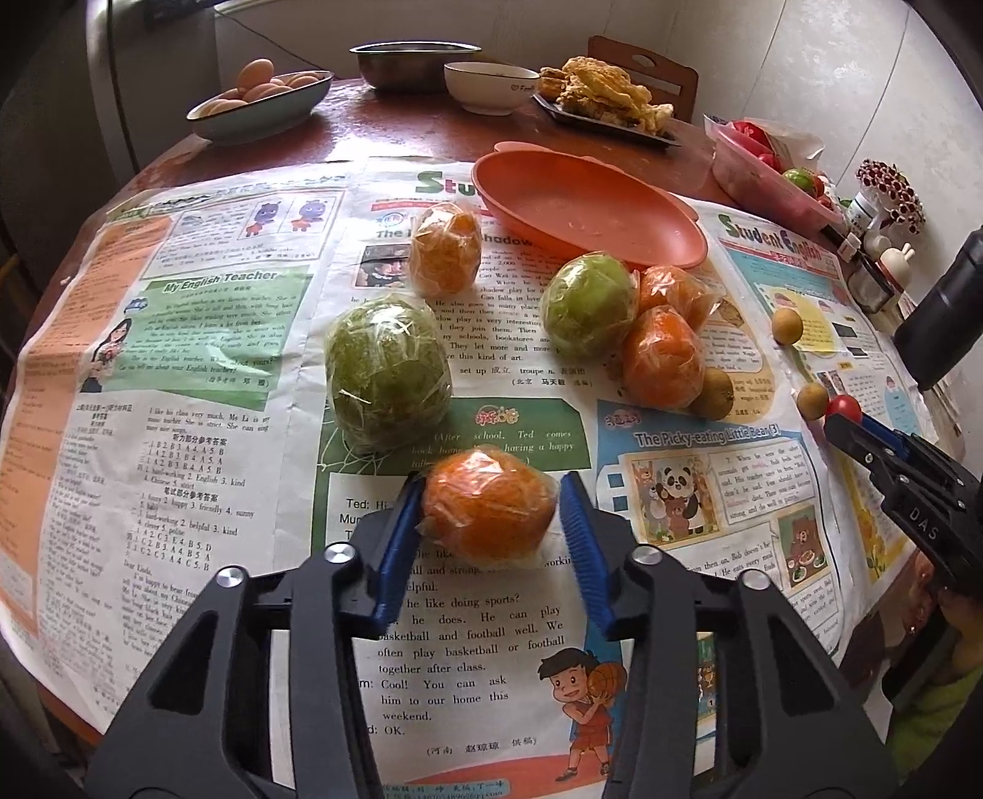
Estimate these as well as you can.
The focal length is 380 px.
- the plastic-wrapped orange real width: 3.7 cm
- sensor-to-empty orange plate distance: 24.4 cm
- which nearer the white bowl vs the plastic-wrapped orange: the plastic-wrapped orange
